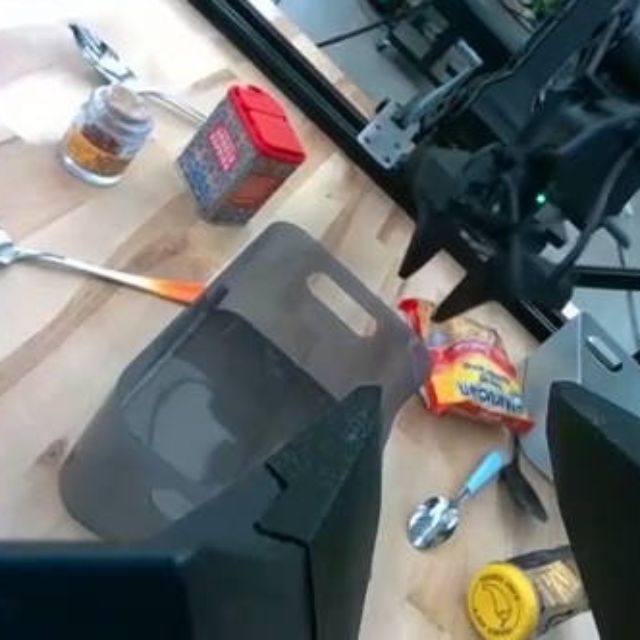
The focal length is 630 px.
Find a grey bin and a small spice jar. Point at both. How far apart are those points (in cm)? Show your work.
Grey bin: pixel (255, 363), depth: about 41.4 cm
Small spice jar: pixel (108, 132), depth: about 38.4 cm
Offset across the image: about 16.8 cm
Depth offset = 41.4 - 38.4 = 3.0 cm
Straight-line distance = sqrt(offset across the image^2 + depth offset^2) = sqrt(16.8^2 + 3.0^2) = 17.1 cm
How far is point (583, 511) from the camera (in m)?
0.09
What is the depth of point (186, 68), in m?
0.57
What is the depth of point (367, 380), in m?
0.43
